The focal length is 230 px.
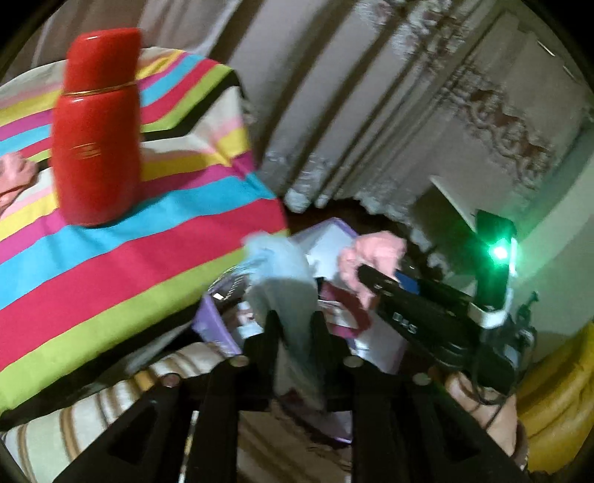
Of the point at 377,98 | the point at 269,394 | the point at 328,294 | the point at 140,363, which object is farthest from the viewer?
the point at 377,98

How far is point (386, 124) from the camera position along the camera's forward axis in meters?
1.065

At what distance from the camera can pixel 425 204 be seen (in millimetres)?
1516

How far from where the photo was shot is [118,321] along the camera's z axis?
6.80 inches

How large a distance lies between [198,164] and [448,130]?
5.285 ft

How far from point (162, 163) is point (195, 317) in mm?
268

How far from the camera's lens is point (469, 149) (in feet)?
3.616

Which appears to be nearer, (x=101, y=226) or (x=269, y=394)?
(x=269, y=394)

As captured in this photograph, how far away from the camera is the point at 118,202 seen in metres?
0.220

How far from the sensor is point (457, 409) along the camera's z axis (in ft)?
0.147

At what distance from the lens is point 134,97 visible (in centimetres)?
15.7

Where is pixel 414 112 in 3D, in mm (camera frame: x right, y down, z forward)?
(757, -890, 1084)

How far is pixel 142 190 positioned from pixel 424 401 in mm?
371

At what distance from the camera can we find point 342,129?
2.942ft

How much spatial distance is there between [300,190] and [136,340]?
111.0 cm

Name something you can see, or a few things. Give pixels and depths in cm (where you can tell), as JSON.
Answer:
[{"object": "striped tablecloth", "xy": [130, 268], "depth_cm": 20.8}, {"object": "striped cushion", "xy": [74, 424]}, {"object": "red flask", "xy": [97, 130]}, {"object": "light blue soft pouch", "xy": [282, 275], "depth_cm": 11.3}, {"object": "pink cloth", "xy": [371, 253], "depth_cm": 20.4}]

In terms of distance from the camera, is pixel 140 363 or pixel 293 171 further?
pixel 293 171

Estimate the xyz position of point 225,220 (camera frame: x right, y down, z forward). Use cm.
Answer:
(-9.9, -4.8, 31.3)
